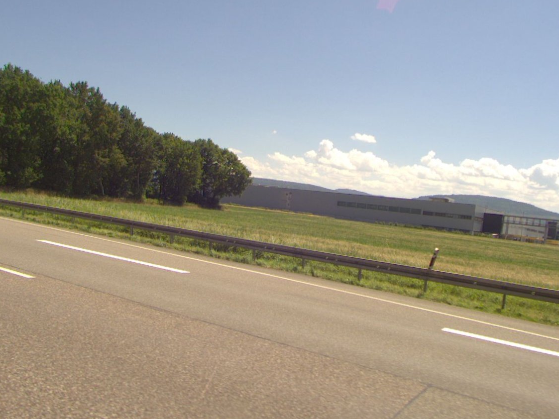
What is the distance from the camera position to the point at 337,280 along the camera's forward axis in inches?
575

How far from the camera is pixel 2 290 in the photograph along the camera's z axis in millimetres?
7016

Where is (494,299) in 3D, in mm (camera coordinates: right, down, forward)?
(6198, 2501, 14089)

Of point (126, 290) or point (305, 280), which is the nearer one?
point (126, 290)

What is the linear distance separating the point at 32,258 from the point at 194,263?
430 cm

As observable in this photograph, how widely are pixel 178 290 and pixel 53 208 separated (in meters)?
20.8

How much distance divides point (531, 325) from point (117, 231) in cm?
1798

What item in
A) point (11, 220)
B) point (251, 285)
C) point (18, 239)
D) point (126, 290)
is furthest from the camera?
point (11, 220)

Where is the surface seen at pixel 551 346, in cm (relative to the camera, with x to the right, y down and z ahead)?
(459, 223, 824)

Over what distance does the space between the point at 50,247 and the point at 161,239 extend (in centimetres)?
800

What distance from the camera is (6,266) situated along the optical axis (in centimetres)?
917

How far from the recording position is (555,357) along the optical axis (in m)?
7.35

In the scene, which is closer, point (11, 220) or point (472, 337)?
point (472, 337)

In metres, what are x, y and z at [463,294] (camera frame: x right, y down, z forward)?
(5.48, 2.44, 14.58)

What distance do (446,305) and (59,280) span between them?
8709 millimetres

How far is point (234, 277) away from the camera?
1197 cm

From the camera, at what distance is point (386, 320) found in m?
8.73

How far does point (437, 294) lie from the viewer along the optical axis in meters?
13.9

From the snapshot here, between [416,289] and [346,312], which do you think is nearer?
[346,312]

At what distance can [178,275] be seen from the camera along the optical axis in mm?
10882

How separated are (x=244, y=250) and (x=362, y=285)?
6301mm

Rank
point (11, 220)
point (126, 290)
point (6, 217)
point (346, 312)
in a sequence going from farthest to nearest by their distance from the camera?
point (6, 217) → point (11, 220) → point (346, 312) → point (126, 290)

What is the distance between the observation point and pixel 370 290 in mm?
12752
